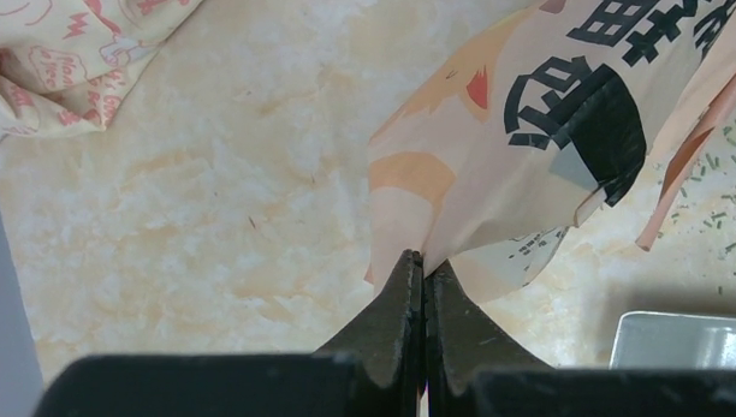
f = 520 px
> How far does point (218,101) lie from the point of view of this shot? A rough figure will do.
38 centimeters, roughly.
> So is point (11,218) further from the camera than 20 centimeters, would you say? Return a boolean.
True
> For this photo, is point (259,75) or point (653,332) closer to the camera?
It's point (653,332).
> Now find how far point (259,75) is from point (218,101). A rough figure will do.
Straight line: 4 centimeters.
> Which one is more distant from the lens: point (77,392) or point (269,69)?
Point (269,69) is farther.
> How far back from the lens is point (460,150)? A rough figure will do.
It's about 14 centimeters away.
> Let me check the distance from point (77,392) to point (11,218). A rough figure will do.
roughly 49 centimeters
